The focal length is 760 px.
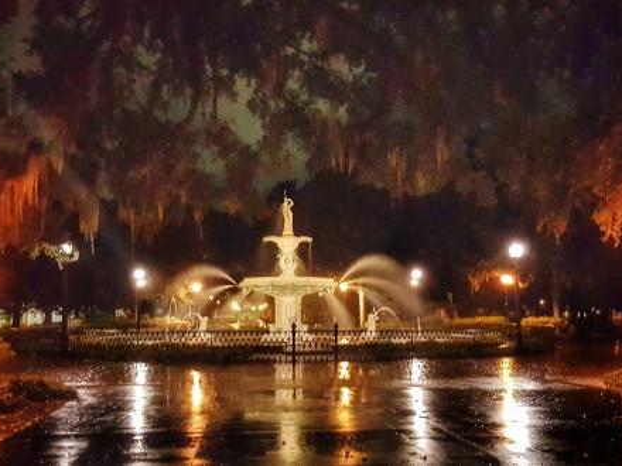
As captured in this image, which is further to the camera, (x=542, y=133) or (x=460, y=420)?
(x=542, y=133)

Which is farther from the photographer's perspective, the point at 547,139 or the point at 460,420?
the point at 547,139

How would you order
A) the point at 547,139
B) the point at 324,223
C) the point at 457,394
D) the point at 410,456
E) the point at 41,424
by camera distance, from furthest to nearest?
1. the point at 324,223
2. the point at 547,139
3. the point at 457,394
4. the point at 41,424
5. the point at 410,456

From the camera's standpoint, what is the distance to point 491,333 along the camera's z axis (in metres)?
33.1

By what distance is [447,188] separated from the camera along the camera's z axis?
58.5 meters

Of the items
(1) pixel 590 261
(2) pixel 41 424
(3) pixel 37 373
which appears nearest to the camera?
(2) pixel 41 424

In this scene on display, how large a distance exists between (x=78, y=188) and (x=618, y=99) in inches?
1052

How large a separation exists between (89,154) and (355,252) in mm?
20467

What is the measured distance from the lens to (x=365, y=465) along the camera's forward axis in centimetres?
909

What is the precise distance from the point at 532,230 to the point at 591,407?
3919 cm

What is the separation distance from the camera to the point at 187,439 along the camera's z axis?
10773 mm

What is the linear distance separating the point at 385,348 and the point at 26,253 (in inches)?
1198

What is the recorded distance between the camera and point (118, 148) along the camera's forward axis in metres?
48.1

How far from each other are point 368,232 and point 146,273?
17289mm

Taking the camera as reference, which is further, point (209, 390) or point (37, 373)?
point (37, 373)

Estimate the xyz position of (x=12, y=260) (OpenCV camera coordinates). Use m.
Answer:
(-18.68, 1.72, 47.34)

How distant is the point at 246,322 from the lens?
6128cm

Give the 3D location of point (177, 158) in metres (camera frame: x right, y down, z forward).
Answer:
(-9.24, -5.14, 52.44)

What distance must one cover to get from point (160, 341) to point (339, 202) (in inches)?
1328

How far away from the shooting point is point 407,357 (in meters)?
27.3

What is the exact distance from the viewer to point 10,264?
47.7 meters

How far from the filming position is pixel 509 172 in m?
33.1

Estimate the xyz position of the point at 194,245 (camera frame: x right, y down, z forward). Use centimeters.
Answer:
(-910, 94, 5912)
